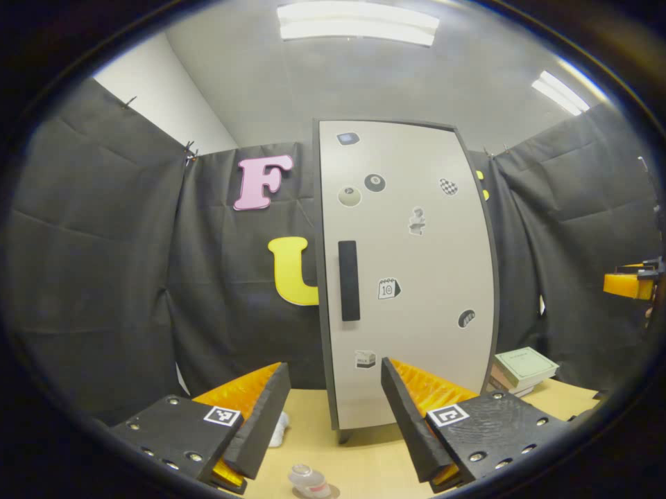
Estimate the distance between the camera and point (215, 375).
Answer: 72.8 centimetres
Pick the farther one: point (311, 379) or point (340, 91).
Answer: point (340, 91)
Work out how far point (199, 133) is from the camera's viewpoint.
Answer: 159.1 centimetres
I need to know: is point (447, 369) nearer the camera than point (500, 156) is? Write 1 for yes and 0 for no.
Answer: 1
Find the distance between point (203, 123) and the camera.
Answer: 162.5 centimetres
